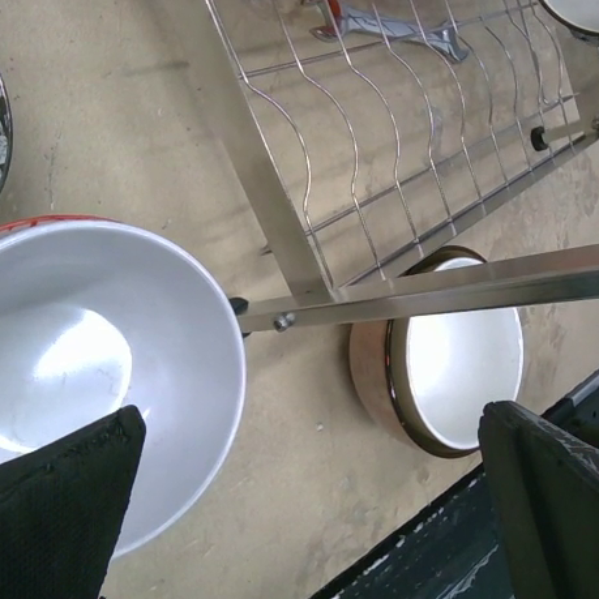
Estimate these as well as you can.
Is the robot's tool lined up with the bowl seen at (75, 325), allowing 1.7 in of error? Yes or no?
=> No
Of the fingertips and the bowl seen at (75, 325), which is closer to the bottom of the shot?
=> The fingertips
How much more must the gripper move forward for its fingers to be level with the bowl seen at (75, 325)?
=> Approx. 59 mm
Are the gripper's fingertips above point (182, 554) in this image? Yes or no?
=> Yes
